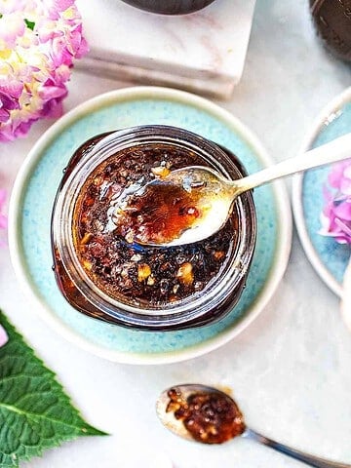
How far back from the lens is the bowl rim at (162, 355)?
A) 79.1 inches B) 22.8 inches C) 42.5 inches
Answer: B)
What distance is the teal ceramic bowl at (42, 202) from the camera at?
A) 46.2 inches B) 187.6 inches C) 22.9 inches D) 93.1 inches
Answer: C)
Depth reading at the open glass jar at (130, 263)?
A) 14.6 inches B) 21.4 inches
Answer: B)
